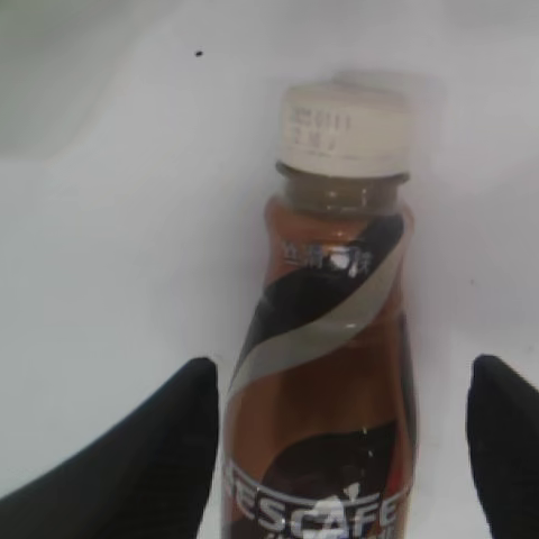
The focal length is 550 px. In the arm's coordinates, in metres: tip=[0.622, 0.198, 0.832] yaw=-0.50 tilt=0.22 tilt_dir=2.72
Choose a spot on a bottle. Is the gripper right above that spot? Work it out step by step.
Bottle: at (320, 421)
Going straight down, the gripper lands at: (354, 363)
Gap right in the picture ≈ -0.008 m
Gap up in the picture ≈ -0.015 m
Picture right, in the arm's axes = (cos(yaw), sin(yaw)) = (cos(-0.50), sin(-0.50)) = (0.878, -0.479)
Picture up, in the arm's axes = (-sin(yaw), cos(yaw)) = (0.479, 0.878)
Move = gap right × picture right + gap up × picture up = -0.008 × (0.878, -0.479) + (-0.015) × (0.479, 0.878) = (-0.014, -0.009) m
New position = tip + move = (0.622, 0.198) + (-0.014, -0.009) = (0.608, 0.189) m
Distance to move = √((-0.014)² + (-0.009)²) = 0.017 m
Lined up (within 0.02 m)? 0.017 < 0.02, so yes
